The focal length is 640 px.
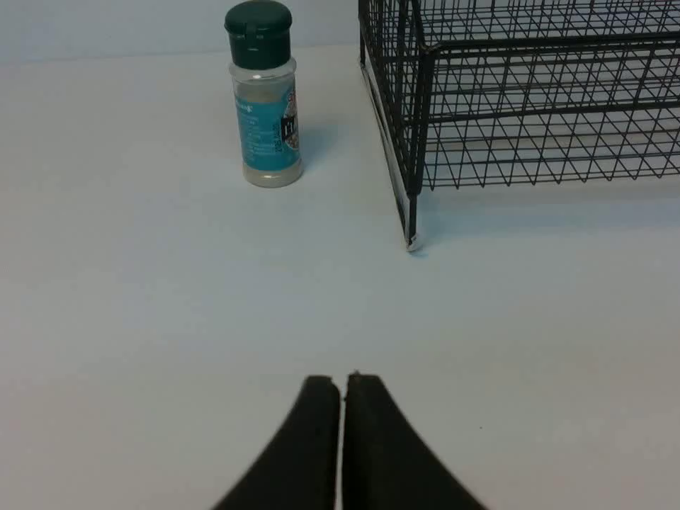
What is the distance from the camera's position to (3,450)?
26.1 centimetres

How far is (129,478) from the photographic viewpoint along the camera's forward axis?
254mm

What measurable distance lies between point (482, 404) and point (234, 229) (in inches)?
6.86

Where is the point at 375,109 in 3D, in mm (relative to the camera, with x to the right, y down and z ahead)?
(27, -109, 480)

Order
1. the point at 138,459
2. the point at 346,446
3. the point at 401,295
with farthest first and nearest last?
1. the point at 401,295
2. the point at 138,459
3. the point at 346,446

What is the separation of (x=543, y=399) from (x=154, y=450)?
170 millimetres

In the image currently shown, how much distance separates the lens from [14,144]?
1.441 ft

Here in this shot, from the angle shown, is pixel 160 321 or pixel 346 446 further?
pixel 160 321

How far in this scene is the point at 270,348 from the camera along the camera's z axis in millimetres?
306

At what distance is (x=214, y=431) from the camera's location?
27.1cm

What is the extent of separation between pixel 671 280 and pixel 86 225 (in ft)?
1.08

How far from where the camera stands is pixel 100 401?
281 mm

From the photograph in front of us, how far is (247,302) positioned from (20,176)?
0.633ft

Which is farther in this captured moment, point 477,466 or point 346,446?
point 477,466

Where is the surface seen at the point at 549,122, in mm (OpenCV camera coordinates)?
(150, -95, 465)

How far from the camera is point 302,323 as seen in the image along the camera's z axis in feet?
1.05

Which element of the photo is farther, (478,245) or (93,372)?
(478,245)

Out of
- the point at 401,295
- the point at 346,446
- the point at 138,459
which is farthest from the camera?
the point at 401,295

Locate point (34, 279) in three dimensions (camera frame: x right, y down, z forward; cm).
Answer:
(-16.2, 1.3, 33.8)

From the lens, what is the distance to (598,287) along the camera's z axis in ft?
1.13

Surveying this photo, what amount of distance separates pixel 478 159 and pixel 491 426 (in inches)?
8.30

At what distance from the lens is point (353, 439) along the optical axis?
95 mm

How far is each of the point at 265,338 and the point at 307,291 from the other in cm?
3.8
